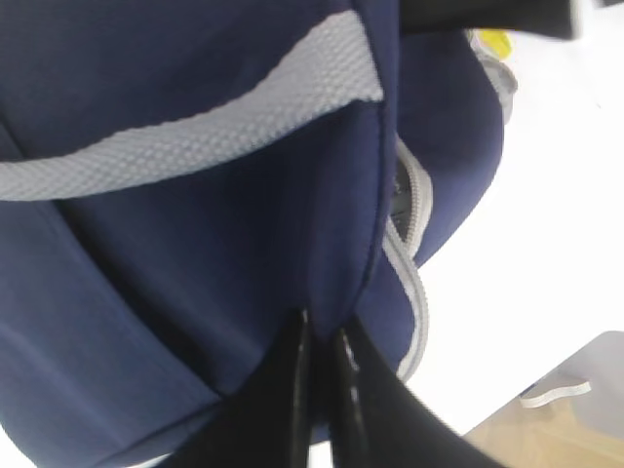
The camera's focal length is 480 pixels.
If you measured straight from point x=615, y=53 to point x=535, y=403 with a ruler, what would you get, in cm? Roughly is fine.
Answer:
Approx. 136 cm.
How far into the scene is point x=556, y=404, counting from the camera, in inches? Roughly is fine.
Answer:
Approx. 63 in.
